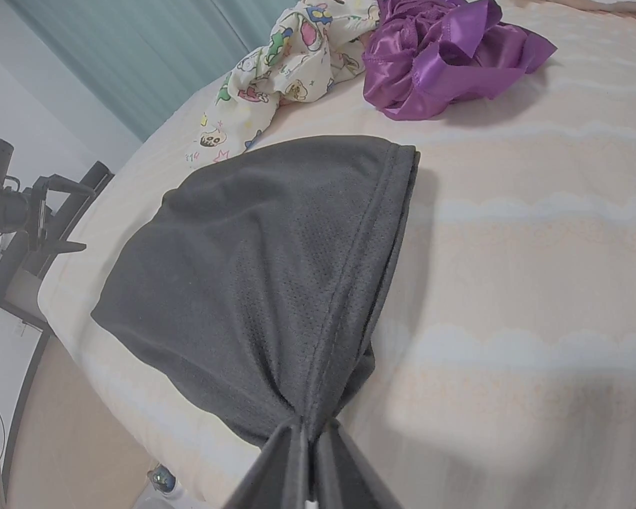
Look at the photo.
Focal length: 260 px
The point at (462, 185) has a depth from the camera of 0.14 m.
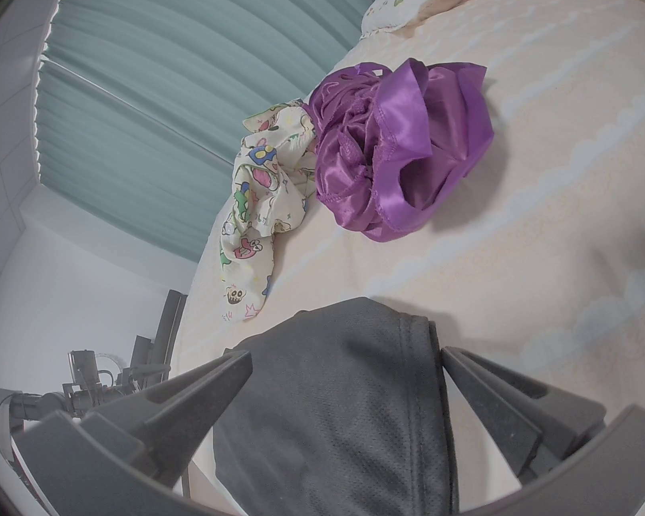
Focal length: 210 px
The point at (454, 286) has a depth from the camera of 0.11 m.
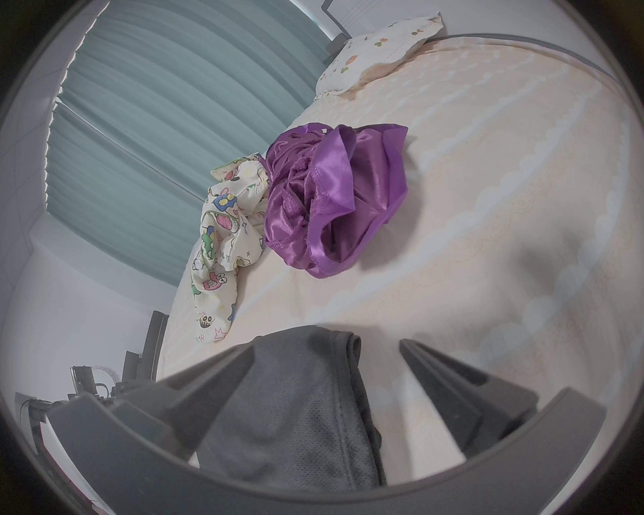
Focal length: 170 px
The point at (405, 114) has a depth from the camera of 0.19 m.
